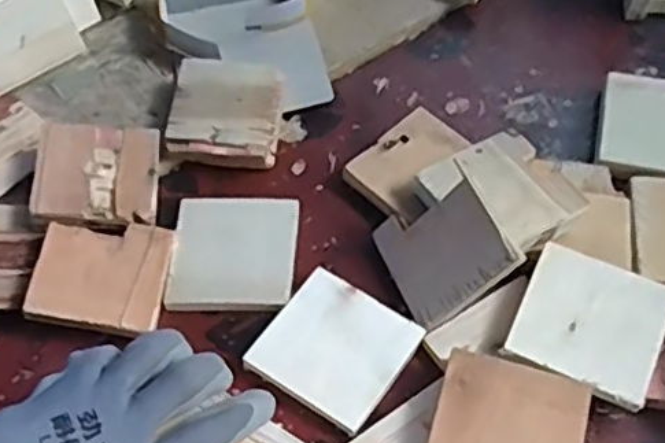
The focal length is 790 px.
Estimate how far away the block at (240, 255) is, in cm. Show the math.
Endpoints: (172, 254), (296, 254)
True size ≈ 9.2 cm
Apparent size = 296 - 172 = 124 px
Depth = focal length · true size / apparent size = 790 · 9.2 / 124 = 58.6 cm
